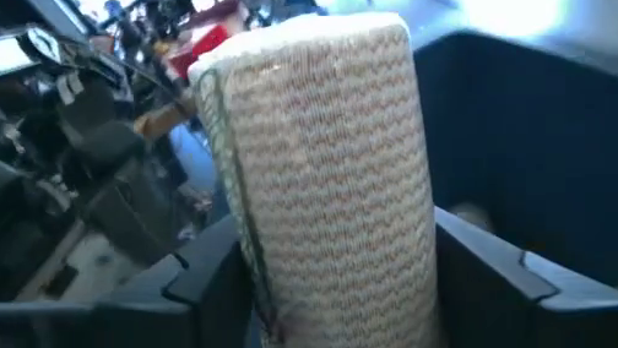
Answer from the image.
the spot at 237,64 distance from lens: 70 mm
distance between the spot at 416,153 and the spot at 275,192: 28 mm
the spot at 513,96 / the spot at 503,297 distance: 316 mm
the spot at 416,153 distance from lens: 77 mm
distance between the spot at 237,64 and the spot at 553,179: 340 mm
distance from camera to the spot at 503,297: 67 mm
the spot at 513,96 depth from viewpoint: 336 mm
